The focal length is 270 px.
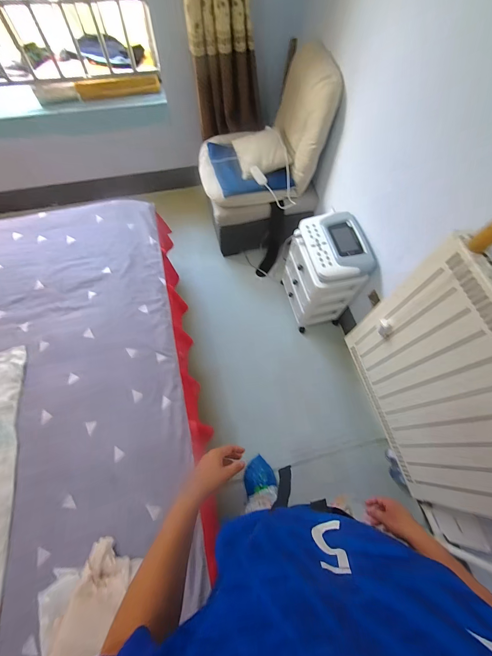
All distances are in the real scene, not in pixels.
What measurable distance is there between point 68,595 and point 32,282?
1039 mm

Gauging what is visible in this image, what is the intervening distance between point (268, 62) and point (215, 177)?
74.6cm

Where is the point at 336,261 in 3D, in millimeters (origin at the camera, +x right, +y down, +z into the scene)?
(390, -288, 1149)

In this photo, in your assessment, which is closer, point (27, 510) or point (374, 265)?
point (27, 510)

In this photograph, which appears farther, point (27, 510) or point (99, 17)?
point (99, 17)

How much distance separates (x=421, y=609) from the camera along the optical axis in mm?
218

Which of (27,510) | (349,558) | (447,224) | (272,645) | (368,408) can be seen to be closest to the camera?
(272,645)

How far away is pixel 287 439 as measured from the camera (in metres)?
1.415

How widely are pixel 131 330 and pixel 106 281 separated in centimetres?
26.7

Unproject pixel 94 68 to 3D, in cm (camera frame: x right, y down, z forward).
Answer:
(-83.4, -142.4, 146.3)

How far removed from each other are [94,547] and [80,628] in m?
0.145

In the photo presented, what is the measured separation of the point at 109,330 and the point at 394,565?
1.013 meters

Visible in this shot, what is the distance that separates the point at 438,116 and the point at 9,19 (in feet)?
7.925

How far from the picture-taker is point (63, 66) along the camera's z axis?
141.3 centimetres

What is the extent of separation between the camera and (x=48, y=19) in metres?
1.593

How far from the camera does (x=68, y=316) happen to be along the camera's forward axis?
1.026m

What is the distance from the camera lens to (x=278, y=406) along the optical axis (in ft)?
4.881

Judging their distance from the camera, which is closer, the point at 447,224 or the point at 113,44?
the point at 447,224

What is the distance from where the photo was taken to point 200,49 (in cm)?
125.9

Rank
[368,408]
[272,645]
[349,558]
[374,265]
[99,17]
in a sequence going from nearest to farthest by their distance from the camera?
[272,645] → [349,558] → [374,265] → [368,408] → [99,17]

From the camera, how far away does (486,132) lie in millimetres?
722

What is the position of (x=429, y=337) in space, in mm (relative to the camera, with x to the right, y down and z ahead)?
(601, 31, 872)

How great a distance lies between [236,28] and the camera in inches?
47.35
